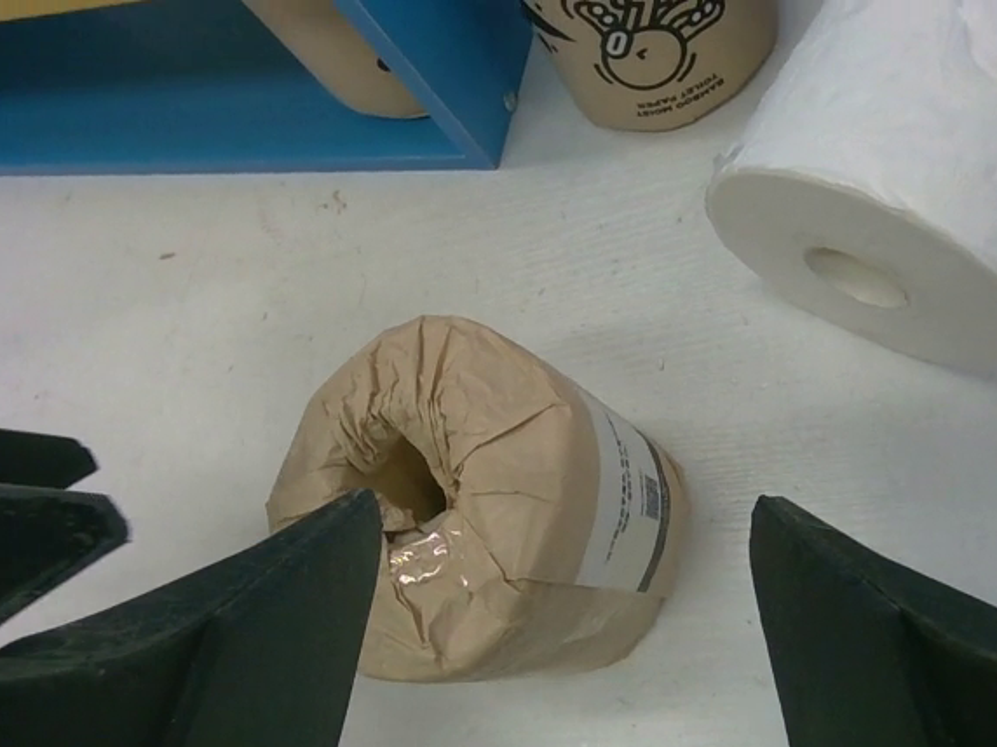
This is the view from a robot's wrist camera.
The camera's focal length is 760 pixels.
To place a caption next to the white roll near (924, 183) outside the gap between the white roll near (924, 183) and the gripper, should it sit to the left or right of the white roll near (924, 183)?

right

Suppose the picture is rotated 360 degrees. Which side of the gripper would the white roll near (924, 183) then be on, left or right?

right

